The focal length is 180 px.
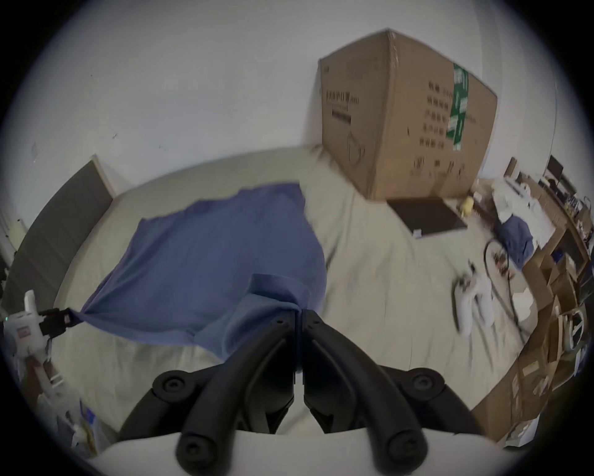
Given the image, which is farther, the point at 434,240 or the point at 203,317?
the point at 434,240

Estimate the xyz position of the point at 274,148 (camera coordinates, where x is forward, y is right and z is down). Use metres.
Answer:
(0.868, -0.117, -0.484)

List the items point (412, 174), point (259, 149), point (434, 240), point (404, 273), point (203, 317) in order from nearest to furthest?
point (203, 317)
point (404, 273)
point (434, 240)
point (412, 174)
point (259, 149)

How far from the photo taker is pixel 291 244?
1.255ft

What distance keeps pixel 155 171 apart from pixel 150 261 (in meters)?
0.775

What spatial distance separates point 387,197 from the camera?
1.606 ft

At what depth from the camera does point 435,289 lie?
289mm

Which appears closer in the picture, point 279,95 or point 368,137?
point 368,137

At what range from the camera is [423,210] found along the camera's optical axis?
46.3 centimetres

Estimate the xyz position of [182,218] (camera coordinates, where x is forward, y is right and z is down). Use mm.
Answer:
(479, -359, -64)

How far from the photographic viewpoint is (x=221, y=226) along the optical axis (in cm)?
43.6

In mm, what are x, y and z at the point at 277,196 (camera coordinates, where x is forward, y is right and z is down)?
(507, -57, -125)

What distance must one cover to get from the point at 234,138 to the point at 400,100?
2.633ft

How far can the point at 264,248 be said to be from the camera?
379 mm

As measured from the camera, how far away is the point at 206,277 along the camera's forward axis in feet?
1.096

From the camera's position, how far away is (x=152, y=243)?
16.02 inches

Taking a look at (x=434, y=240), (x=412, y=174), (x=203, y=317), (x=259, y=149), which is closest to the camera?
(x=203, y=317)

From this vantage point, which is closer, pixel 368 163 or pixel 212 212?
pixel 368 163

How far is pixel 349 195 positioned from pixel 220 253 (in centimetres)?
40.2

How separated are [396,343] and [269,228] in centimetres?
36.0

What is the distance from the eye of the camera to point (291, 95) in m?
0.695

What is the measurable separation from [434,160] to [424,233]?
0.772ft

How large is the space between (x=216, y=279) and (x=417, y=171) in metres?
0.604
